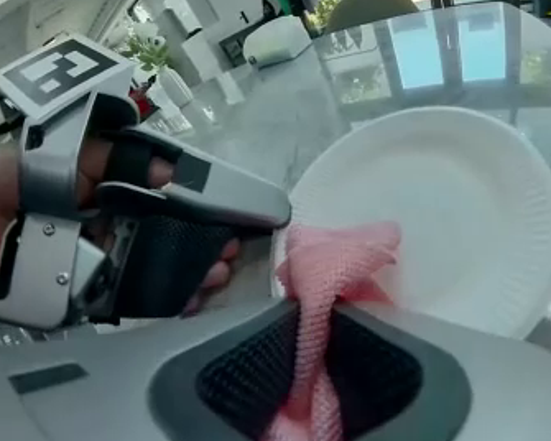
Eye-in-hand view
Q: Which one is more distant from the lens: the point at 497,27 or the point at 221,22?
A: point at 221,22
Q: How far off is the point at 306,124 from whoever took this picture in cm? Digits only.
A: 25.3
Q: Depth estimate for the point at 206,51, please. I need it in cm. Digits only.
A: 292.6
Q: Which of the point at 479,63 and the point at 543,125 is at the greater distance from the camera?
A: point at 479,63
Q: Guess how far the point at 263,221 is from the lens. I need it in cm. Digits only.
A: 14.9
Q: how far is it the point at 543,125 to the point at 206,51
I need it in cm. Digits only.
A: 379.9
